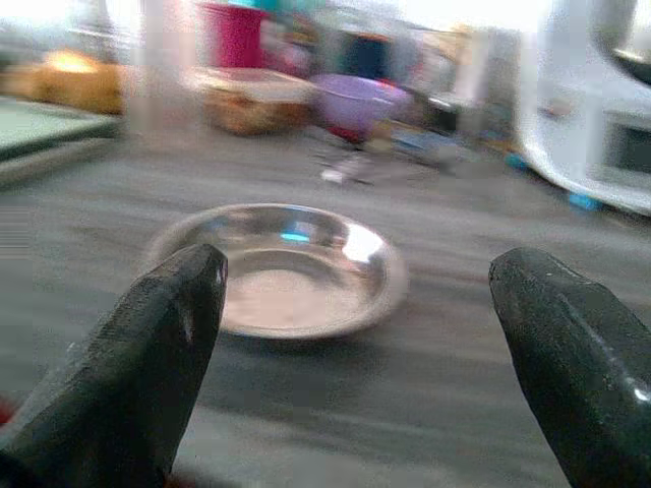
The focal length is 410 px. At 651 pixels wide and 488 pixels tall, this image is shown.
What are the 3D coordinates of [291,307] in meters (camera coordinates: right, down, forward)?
(-0.019, 0.038, 0.229)

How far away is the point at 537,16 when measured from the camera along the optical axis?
47.9 centimetres

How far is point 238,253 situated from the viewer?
10.56 inches

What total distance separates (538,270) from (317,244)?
8.33 inches

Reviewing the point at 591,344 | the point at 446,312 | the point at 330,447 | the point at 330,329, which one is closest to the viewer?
the point at 591,344

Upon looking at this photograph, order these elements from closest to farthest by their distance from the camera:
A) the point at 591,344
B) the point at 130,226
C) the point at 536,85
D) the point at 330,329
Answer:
1. the point at 591,344
2. the point at 330,329
3. the point at 130,226
4. the point at 536,85

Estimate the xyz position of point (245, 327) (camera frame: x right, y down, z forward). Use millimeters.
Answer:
(-36, 40, 186)

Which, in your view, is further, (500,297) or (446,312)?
(446,312)

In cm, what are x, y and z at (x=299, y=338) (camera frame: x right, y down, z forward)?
(-1.2, 4.4, 18.4)

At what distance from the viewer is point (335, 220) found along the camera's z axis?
0.290m

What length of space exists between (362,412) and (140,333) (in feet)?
0.440

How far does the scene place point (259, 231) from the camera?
0.293 m

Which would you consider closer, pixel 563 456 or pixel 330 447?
pixel 563 456

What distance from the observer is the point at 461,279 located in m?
0.275

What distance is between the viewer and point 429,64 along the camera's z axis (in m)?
0.654

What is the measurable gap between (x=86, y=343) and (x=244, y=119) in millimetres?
515

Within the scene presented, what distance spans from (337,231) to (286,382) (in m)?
0.130

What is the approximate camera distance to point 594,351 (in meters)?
0.061

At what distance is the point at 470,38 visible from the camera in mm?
633

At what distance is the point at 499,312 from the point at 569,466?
3.3 cm

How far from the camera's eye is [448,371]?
0.653ft

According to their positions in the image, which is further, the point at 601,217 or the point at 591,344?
the point at 601,217

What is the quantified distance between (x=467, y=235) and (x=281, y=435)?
237mm
